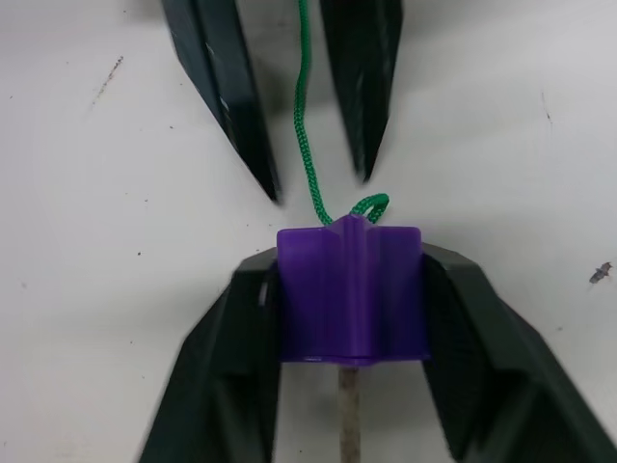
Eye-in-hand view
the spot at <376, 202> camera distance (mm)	103
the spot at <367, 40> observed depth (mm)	89
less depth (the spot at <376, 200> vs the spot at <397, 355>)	spot at <397, 355>
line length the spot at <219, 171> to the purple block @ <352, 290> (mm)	56
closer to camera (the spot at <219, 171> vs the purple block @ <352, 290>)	purple block @ <352, 290>
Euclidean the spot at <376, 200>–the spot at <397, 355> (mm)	43
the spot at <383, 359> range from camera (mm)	75
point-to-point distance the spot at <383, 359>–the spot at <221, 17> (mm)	80
